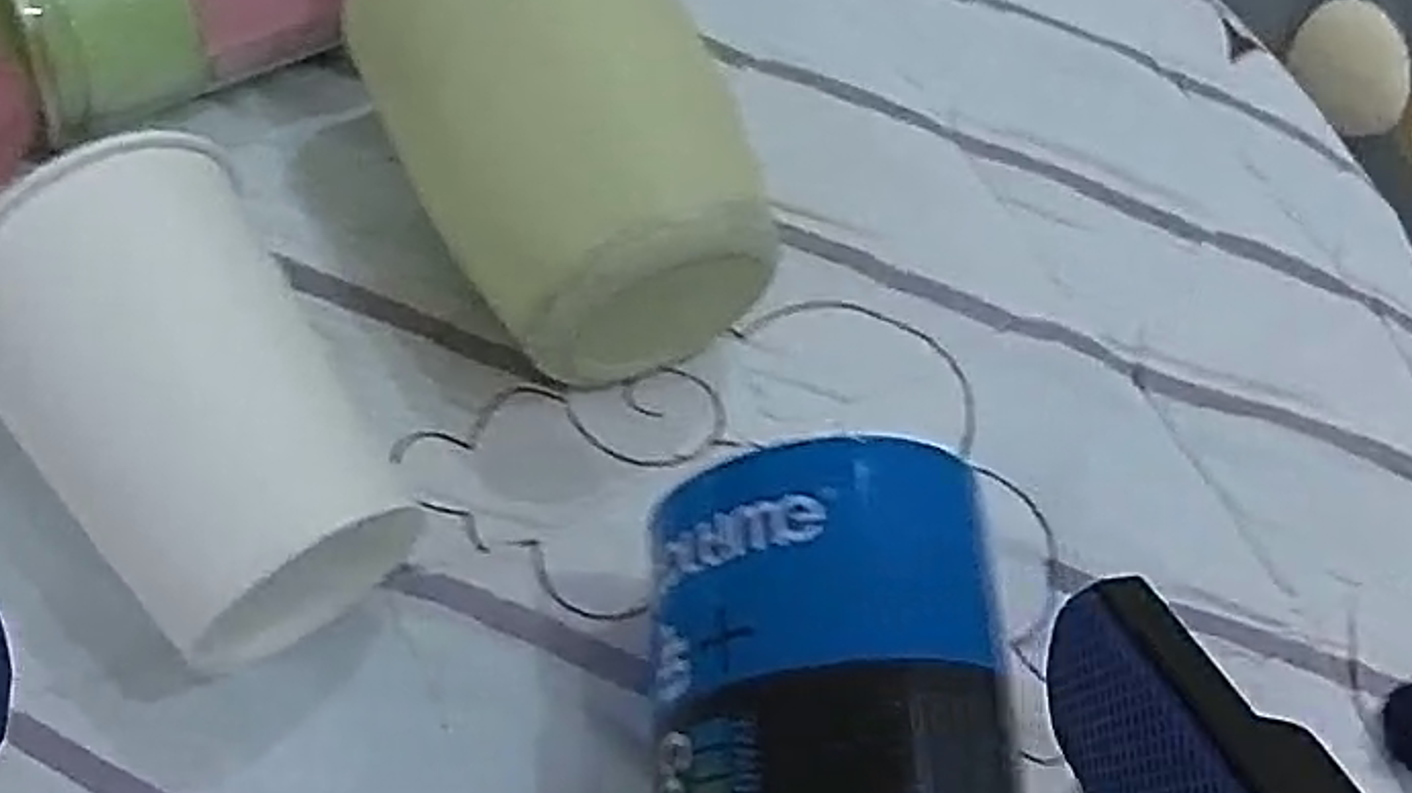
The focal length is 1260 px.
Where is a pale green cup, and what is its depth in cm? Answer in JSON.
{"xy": [565, 123], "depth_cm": 25.9}
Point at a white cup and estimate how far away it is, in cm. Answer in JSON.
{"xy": [121, 315], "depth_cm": 21.9}
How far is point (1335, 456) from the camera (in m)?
0.281
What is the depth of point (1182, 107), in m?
0.364
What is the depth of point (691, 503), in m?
0.217
